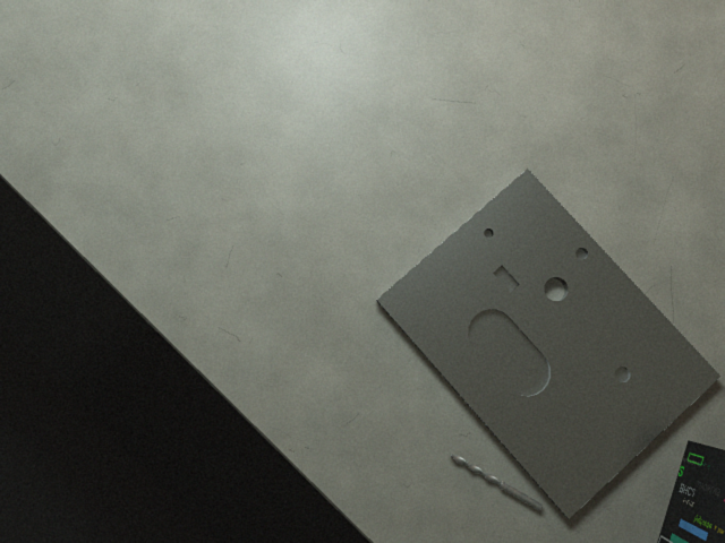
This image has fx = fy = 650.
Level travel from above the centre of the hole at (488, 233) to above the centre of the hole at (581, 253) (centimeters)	7.3
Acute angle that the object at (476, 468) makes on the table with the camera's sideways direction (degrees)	30
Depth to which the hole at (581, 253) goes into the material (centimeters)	0.6
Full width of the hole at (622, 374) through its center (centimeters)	1.2
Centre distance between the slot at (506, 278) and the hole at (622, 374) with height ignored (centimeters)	11.2
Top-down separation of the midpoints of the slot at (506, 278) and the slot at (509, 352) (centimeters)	5.6
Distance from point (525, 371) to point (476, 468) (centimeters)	8.1
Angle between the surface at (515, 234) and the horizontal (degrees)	0
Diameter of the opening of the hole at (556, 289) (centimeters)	1.9
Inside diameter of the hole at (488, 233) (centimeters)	0.7
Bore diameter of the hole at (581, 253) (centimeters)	1.0
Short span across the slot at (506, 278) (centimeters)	0.9
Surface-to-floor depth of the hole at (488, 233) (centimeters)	0.6
